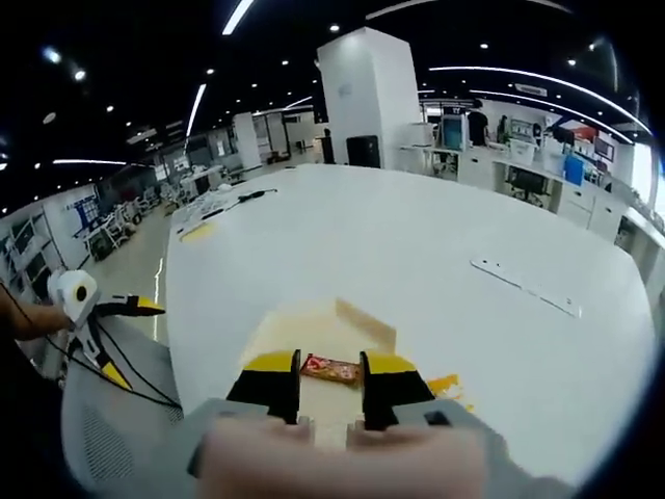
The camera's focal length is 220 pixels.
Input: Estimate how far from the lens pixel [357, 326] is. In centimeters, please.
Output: The camera is 30 centimeters from pixel [357, 326].
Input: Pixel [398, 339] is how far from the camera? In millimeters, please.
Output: 286 millimeters from the camera.
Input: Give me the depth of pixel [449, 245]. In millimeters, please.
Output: Roughly 459 millimeters from the viewpoint.
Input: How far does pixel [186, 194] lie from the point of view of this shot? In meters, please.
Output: The depth is 4.35 meters.
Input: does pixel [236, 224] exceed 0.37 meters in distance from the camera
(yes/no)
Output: yes
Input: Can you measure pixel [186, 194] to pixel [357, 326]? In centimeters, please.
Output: Looks like 557 centimeters.
